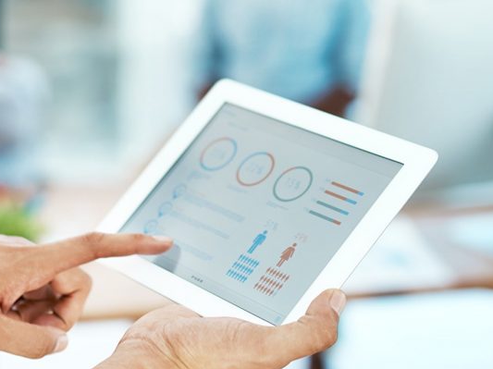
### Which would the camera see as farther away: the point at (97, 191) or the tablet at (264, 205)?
the point at (97, 191)

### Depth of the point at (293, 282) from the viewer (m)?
0.953 metres

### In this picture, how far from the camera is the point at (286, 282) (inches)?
37.6 inches

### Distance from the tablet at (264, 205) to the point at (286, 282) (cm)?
6.7 centimetres

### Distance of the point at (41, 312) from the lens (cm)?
103.4 centimetres

